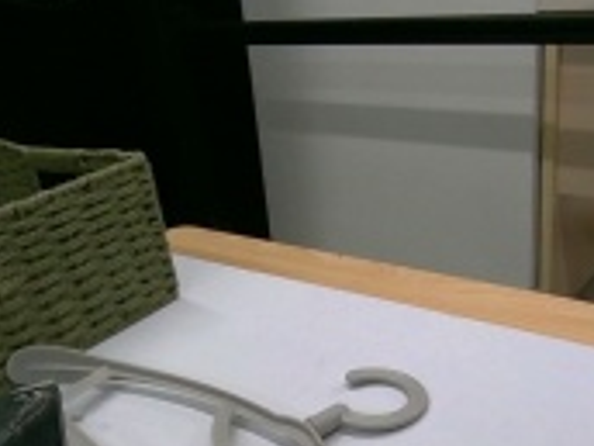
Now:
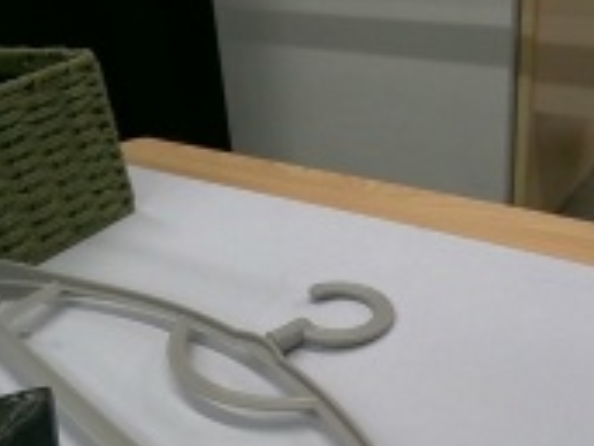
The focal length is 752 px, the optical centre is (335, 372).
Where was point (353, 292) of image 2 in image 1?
[389, 378]
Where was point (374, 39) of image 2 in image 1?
[402, 128]
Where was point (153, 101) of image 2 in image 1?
[194, 189]
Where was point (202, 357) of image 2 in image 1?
[243, 441]
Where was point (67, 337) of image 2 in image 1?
[115, 420]
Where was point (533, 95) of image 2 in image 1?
[557, 178]
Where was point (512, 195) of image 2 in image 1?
[538, 279]
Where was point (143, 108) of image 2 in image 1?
[184, 197]
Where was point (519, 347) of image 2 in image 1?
[550, 432]
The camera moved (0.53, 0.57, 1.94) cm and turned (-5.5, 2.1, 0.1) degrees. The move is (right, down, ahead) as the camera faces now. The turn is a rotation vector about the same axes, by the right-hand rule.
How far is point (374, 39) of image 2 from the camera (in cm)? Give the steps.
Same point in image 1: (402, 128)
Lens distortion: small
Corrected for the turn = (402, 128) rotated by (5.5, -2.1, -0.1) degrees = (376, 46)
Parallax in y = 46 - 39 = 7 px, too small to triangulate
Depth by eye ≈ 154.5 cm
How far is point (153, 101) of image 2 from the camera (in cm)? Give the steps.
Same point in image 1: (194, 189)
Lens distortion: small
Corrected for the turn = (194, 189) rotated by (5.5, -2.1, -0.1) degrees = (160, 109)
Parallax in y = 109 - 101 = 8 px, too small to triangulate
Depth by eye ≈ 154.2 cm
